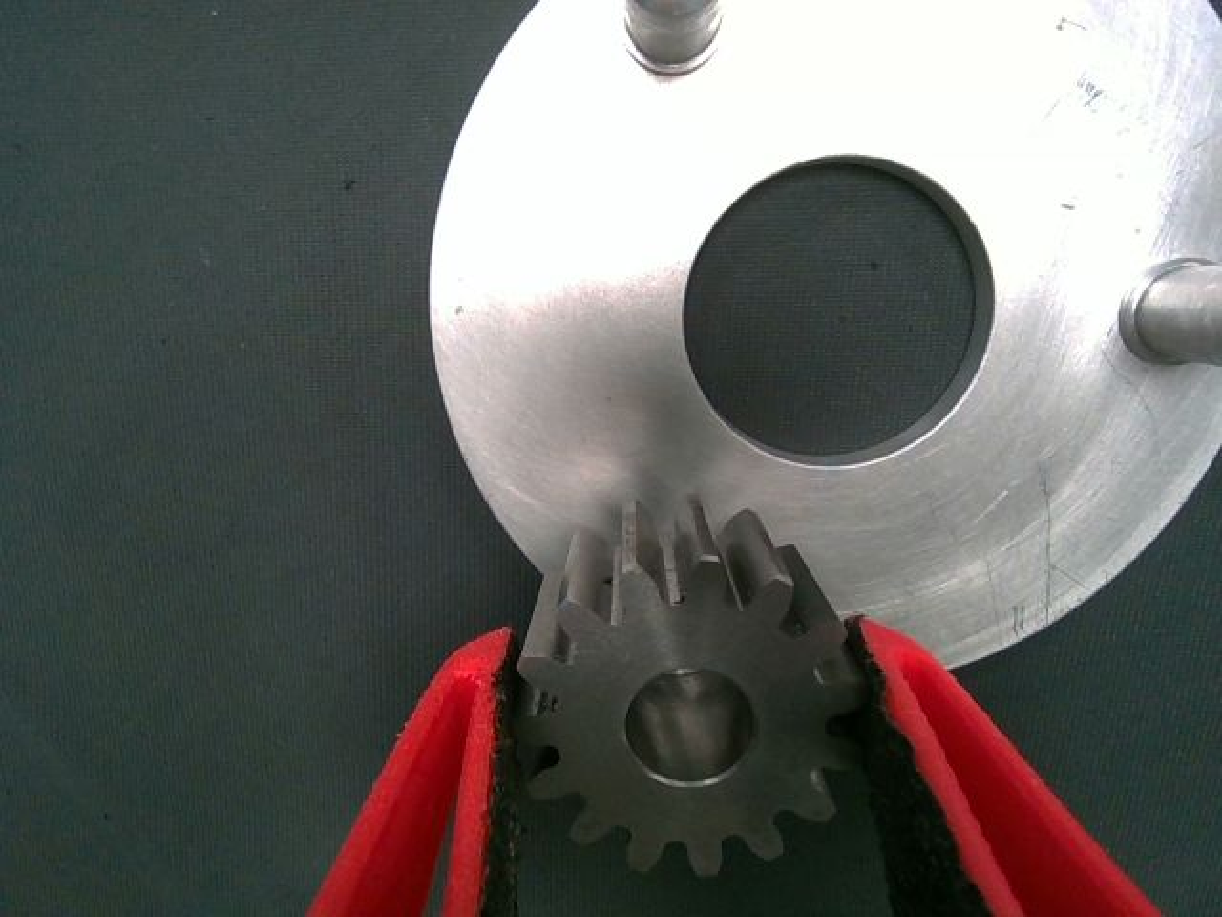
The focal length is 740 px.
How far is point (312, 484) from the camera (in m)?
0.143
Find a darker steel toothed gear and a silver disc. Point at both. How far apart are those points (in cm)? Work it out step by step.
Darker steel toothed gear: at (684, 663), depth ≈ 8.3 cm
Silver disc: at (1058, 125), depth ≈ 11.5 cm
Difference across the image ≈ 9.9 cm
Depth difference = 11.5 − 8.3 = 3.2 cm
Straight-line distance = √(difference across the image² + depth difference²) = √(9.9² + 3.2²) = 10.4 cm
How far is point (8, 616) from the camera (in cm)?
15.5
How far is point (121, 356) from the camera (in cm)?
13.9
